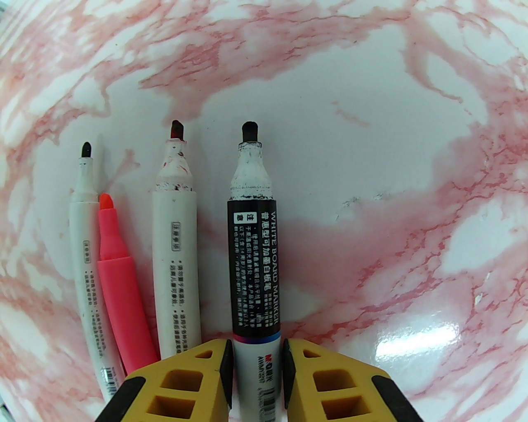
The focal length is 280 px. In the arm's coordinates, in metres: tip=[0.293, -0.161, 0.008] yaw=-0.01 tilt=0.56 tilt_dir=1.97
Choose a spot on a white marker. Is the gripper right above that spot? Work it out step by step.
White marker: pixel (174, 264)
Spot straight below the gripper: (241, 340)
Gap right in the image ~ -0.019 m
Gap up in the image ~ 0.029 m
Image right, in the arm's axes = (cos(yaw), sin(yaw)) = (cos(-0.01), sin(-0.01)) = (1.000, -0.010)
Image up, in the arm's axes = (-sin(yaw), cos(yaw)) = (0.010, 1.000)
Move = gap right * image right + gap up * image up = -0.019 * (1.000, -0.010) + 0.029 * (0.010, 1.000) = (-0.019, 0.029) m
Target = tip + move = (0.293, -0.161) + (-0.019, 0.029) = (0.274, -0.132) m
Distance to move = sqrt((-0.019)**2 + 0.029**2) = 0.035 m
Lined up (within 0.02 m)? 0.035 >= 0.02, so no
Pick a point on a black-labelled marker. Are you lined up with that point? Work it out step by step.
Black-labelled marker: pixel (253, 264)
Spot straight below the gripper: (241, 340)
Gap right in the image ~ 0.008 m
Gap up in the image ~ 0.031 m
Image right, in the arm's axes = (cos(yaw), sin(yaw)) = (cos(-0.01), sin(-0.01)) = (1.000, -0.010)
Image up, in the arm's axes = (-sin(yaw), cos(yaw)) = (0.010, 1.000)
Move = gap right * image right + gap up * image up = 0.008 * (1.000, -0.010) + 0.031 * (0.010, 1.000) = (0.008, 0.031) m
Target = tip + move = (0.293, -0.161) + (0.008, 0.031) = (0.301, -0.130) m
Distance to move = sqrt(0.008**2 + 0.031**2) = 0.032 m
Lined up (within 0.02 m)? 0.032 >= 0.02, so no
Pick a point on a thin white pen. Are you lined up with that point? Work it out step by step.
Thin white pen: pixel (85, 230)
Spot straight below the gripper: (241, 340)
Gap right in the image ~ -0.062 m
Gap up in the image ~ 0.038 m
Image right, in the arm's axes = (cos(yaw), sin(yaw)) = (cos(-0.01), sin(-0.01)) = (1.000, -0.010)
Image up, in the arm's axes = (-sin(yaw), cos(yaw)) = (0.010, 1.000)
Move = gap right * image right + gap up * image up = -0.062 * (1.000, -0.010) + 0.038 * (0.010, 1.000) = (-0.062, 0.039) m
Target = tip + move = (0.293, -0.161) + (-0.062, 0.039) = (0.231, -0.122) m
Distance to move = sqrt((-0.062)**2 + 0.039**2) = 0.073 m
Lined up (within 0.02 m)? 0.073 >= 0.02, so no
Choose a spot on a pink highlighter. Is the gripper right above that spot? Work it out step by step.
Pink highlighter: pixel (117, 279)
Spot straight below the gripper: (241, 340)
Gap right in the image ~ -0.044 m
Gap up in the image ~ 0.022 m
Image right, in the arm's axes = (cos(yaw), sin(yaw)) = (cos(-0.01), sin(-0.01)) = (1.000, -0.010)
Image up, in the arm's axes = (-sin(yaw), cos(yaw)) = (0.010, 1.000)
Move = gap right * image right + gap up * image up = -0.044 * (1.000, -0.010) + 0.022 * (0.010, 1.000) = (-0.044, 0.022) m
Target = tip + move = (0.293, -0.161) + (-0.044, 0.022) = (0.249, -0.139) m
Distance to move = sqrt((-0.044)**2 + 0.022**2) = 0.049 m
Lined up (within 0.02 m)? 0.049 >= 0.02, so no
